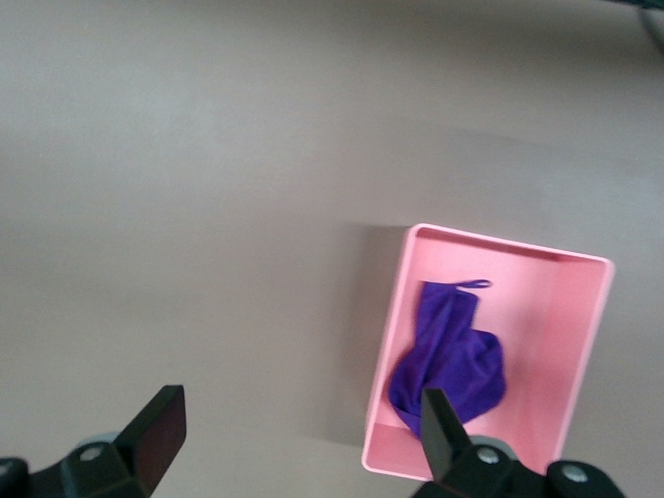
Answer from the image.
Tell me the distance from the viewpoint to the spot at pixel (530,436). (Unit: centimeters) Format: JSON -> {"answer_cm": 55.0}
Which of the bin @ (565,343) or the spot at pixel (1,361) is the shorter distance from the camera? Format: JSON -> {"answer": "bin @ (565,343)"}
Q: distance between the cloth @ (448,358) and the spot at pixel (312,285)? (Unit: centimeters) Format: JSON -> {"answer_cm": 21.9}
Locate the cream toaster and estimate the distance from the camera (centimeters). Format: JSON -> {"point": null, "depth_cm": null}
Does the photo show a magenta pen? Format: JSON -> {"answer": false}
